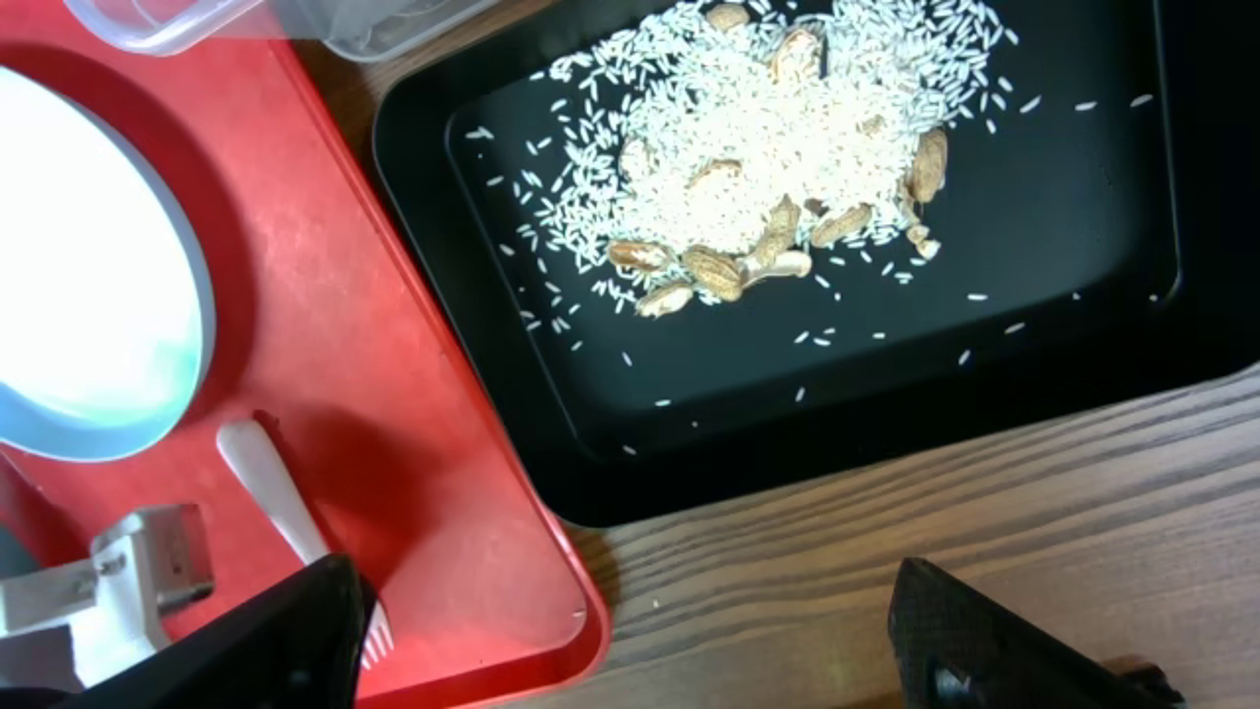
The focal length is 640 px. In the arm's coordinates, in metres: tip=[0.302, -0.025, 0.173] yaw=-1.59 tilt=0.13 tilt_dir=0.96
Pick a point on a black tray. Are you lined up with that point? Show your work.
Black tray: at (1109, 262)
Going straight down, the gripper lands at: (673, 287)
Gap right in the picture ≈ 0.163 m
Gap up in the picture ≈ 0.015 m
Picture right, in the arm's axes = (cos(yaw), sin(yaw)) = (cos(-1.59), sin(-1.59)) = (-0.019, -1.000)
Picture up, in the arm's axes = (-sin(yaw), cos(yaw)) = (1.000, -0.019)
Move = gap right * picture right + gap up * picture up = 0.163 * (-0.019, -1.000) + 0.015 * (1.000, -0.019) = (0.012, -0.163) m
Goal = tip + move = (0.302, -0.025) + (0.012, -0.163) = (0.314, -0.188) m
Length of the move = sqrt(0.012^2 + (-0.163)^2) = 0.163 m
Lined up (within 0.02 m)? 0.163 >= 0.02, so no
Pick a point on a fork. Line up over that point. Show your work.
Fork: at (247, 450)
Going straight down, the gripper lands at: (673, 287)
Gap right in the picture ≈ -0.210 m
Gap up in the picture ≈ -0.091 m
Picture right, in the arm's axes = (cos(yaw), sin(yaw)) = (cos(-1.59), sin(-1.59)) = (-0.019, -1.000)
Picture up, in the arm's axes = (-sin(yaw), cos(yaw)) = (1.000, -0.019)
Move = gap right * picture right + gap up * picture up = -0.210 * (-0.019, -1.000) + (-0.091) * (1.000, -0.019) = (-0.087, 0.212) m
Goal = tip + move = (0.302, -0.025) + (-0.087, 0.212) = (0.215, 0.187) m
Length of the move = sqrt((-0.087)^2 + 0.212^2) = 0.229 m
Lined up to begin with (within 0.02 m)? 0.229 >= 0.02, so no
